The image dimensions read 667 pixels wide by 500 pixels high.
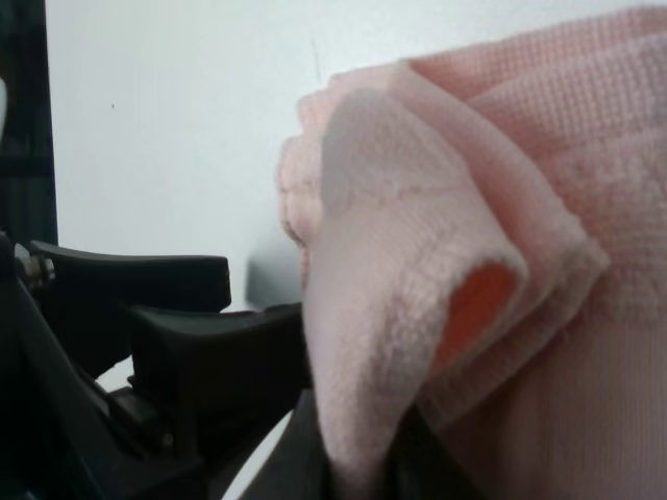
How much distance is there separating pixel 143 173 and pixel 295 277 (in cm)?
12.8

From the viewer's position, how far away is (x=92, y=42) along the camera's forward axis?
33.7 cm

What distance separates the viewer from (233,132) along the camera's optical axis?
24.0 cm

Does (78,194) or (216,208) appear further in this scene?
(78,194)

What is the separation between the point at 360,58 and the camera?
18.1 cm

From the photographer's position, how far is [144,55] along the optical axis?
29.3cm

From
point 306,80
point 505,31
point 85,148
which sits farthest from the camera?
point 85,148

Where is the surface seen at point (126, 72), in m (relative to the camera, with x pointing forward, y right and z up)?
(0.310, -0.101, 0.087)

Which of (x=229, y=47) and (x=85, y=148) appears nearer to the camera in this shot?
(x=229, y=47)

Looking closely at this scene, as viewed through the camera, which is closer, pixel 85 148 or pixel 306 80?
pixel 306 80

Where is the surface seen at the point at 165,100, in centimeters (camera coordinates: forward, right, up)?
(28.2, -7.5, 6.7)

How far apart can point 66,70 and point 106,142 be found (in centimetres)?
6.9

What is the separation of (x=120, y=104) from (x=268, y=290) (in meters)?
0.147

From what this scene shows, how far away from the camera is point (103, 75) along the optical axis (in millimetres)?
332

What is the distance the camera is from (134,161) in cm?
31.4

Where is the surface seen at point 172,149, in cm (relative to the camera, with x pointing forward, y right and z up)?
(28.2, -7.2, 4.5)

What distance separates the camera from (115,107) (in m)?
0.324

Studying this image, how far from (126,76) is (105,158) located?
5.2cm

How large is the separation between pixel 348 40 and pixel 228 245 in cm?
10.2

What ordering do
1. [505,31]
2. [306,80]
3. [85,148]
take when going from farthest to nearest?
[85,148] > [306,80] > [505,31]

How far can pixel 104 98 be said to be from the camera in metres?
0.333

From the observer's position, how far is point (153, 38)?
28.2 centimetres

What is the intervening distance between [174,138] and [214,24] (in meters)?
0.058
